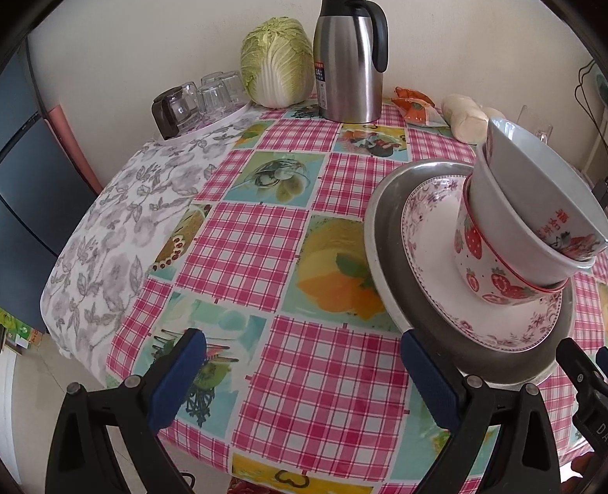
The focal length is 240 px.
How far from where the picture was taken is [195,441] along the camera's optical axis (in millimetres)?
134

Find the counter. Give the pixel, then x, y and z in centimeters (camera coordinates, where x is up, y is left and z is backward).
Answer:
(263, 245), at (0.2, 4.2, -24.7)

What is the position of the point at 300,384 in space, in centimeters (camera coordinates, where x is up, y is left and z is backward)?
(-10.6, 0.3, -16.3)

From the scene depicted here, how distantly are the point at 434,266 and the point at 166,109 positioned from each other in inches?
22.13

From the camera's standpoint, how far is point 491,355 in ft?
0.352

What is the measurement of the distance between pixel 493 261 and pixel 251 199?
0.261 metres

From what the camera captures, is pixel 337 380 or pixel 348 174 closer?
pixel 337 380

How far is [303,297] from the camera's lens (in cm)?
20.8

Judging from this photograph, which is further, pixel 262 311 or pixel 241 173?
pixel 241 173

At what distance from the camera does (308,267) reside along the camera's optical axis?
0.226 meters

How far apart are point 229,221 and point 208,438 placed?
0.758 feet

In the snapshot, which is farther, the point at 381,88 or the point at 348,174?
the point at 381,88

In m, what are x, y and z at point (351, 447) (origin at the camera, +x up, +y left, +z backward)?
(-0.145, -0.036, -0.126)

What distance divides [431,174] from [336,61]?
10.59 inches

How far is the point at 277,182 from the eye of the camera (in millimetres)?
305

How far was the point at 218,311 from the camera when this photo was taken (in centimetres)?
20.8

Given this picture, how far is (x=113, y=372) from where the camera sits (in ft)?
0.560

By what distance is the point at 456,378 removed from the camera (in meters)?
0.063
